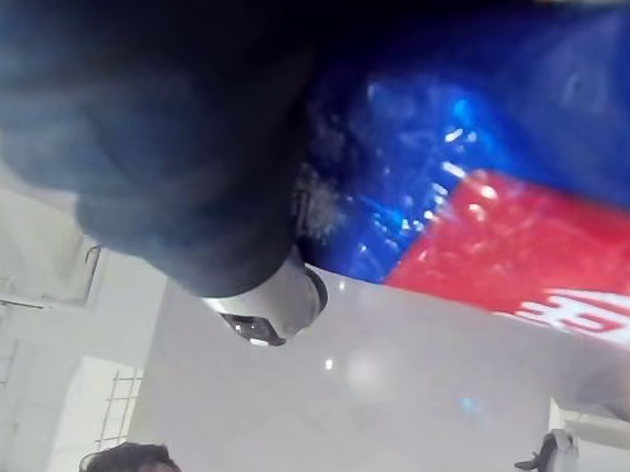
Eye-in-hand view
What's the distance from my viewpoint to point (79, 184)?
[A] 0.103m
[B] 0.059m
B

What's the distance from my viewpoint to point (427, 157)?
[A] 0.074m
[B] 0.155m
A

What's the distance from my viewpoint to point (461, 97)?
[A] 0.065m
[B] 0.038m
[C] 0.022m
A

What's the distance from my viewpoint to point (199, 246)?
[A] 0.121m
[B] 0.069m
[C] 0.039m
B

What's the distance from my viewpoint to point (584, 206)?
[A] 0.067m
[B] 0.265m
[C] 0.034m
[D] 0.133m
A

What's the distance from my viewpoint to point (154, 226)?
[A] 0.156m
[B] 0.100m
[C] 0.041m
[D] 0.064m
D

